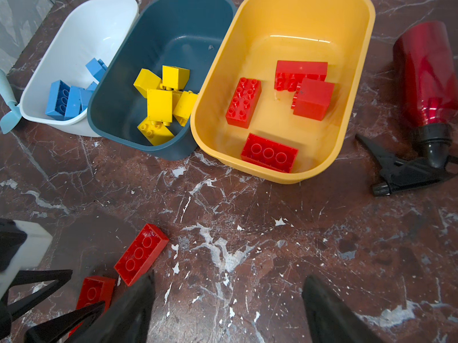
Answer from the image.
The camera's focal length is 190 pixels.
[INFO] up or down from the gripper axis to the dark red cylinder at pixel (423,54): up
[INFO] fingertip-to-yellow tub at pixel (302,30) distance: 13.3 inches
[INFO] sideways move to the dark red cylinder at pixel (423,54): 8.7 inches to the right
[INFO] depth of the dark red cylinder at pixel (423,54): 8.4 inches
